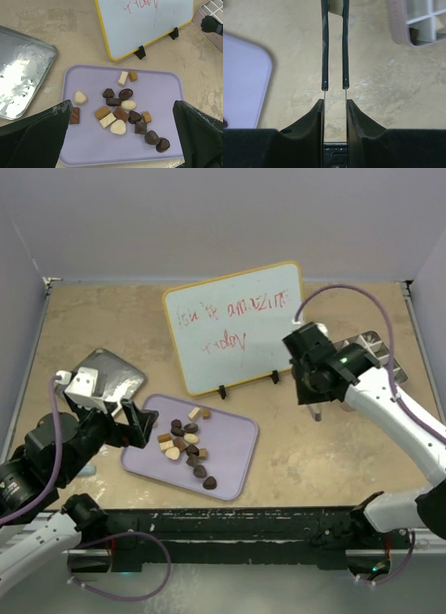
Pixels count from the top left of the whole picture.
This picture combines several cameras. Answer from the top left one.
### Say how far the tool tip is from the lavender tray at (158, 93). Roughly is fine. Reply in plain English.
Straight-line range from the fingertips to the lavender tray at (158, 93): 309 mm.

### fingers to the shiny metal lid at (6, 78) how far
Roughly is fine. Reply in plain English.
Straight-line range from the fingertips to the shiny metal lid at (6, 78): 338 mm.

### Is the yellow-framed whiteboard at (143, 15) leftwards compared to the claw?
no

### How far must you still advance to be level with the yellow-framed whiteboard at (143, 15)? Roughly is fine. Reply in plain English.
For the fingertips to be even with the yellow-framed whiteboard at (143, 15), the arm must advance 317 mm.

